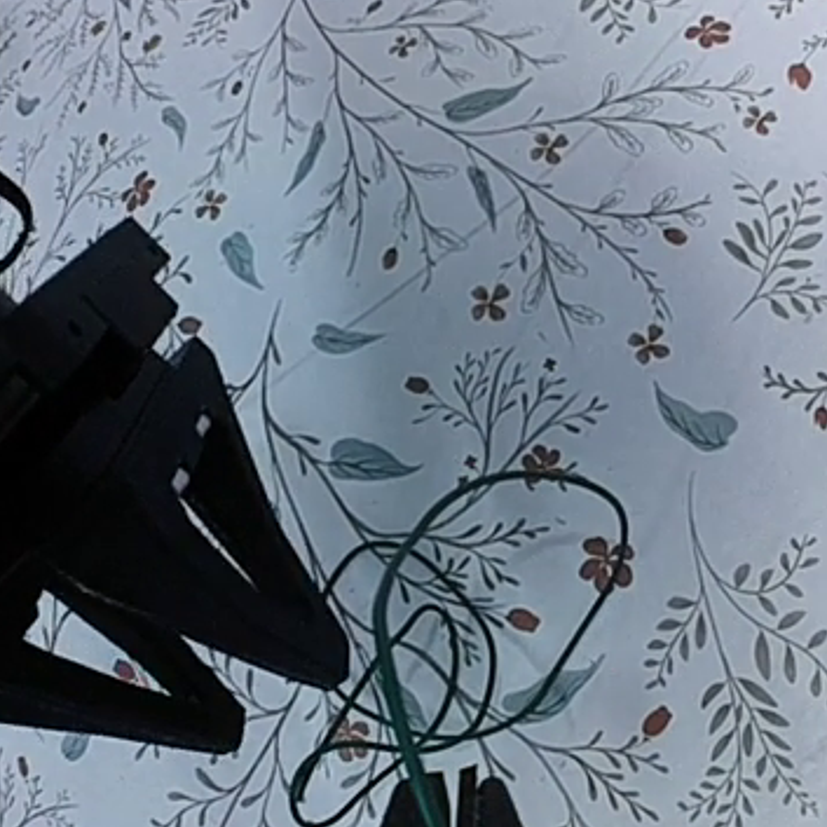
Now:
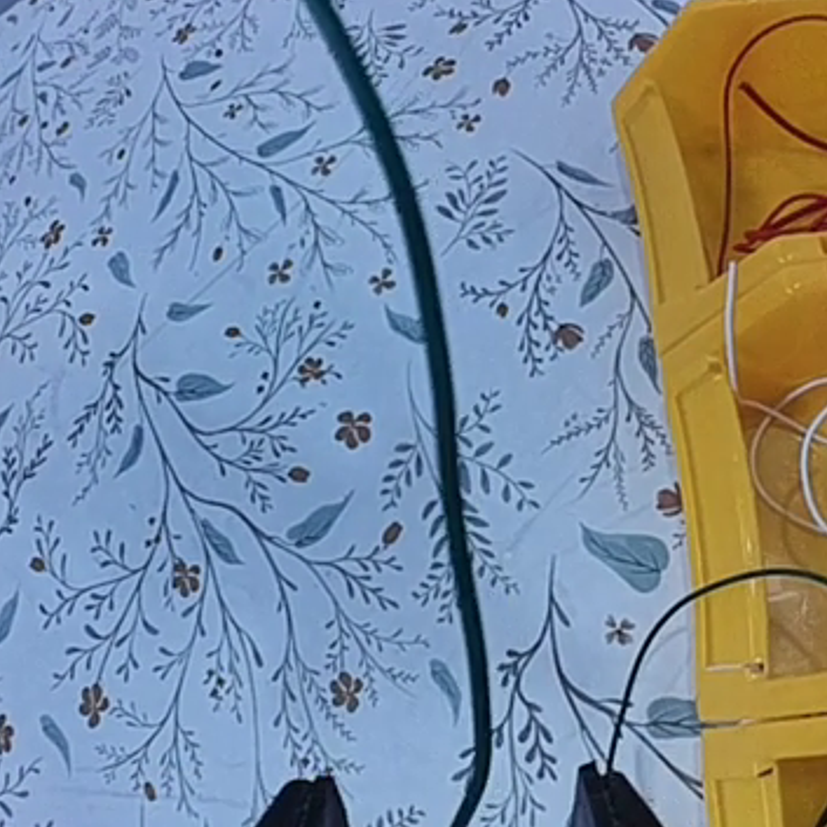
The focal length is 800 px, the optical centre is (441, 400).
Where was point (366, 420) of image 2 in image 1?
[626, 555]
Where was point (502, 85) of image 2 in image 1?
[800, 73]
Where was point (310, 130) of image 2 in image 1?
[524, 90]
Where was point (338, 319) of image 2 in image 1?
[583, 393]
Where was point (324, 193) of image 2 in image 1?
[553, 191]
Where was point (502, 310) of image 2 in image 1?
[822, 417]
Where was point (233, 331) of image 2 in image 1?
[419, 384]
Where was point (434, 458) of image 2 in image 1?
[722, 622]
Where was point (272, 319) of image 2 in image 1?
[481, 376]
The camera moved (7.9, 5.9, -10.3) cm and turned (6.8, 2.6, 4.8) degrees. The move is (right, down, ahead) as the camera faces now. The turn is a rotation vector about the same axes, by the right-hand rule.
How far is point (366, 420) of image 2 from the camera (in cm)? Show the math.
Match in image 1: (626, 555)
Lens distortion: small
Without the rotation = (626, 555) rotated by (-6.8, -2.6, -4.8) degrees = (610, 639)
Parallax in x = 610 - 366 = 244 px
Pixels from centre = 610 - 441 = 169 px
Depth = (focal length * move right - pixels from centre * move ahead) / parallax = (800 * 7.9 - 169 * (-10.3)) / 244 = (6320 - (-1740.7)) / 244 = 8060.7 / 244 = 33.0 cm
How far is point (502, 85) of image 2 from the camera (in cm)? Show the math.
Match in image 1: (800, 73)
Lens distortion: too large to triangulate
Depth ≈ 37.3 cm
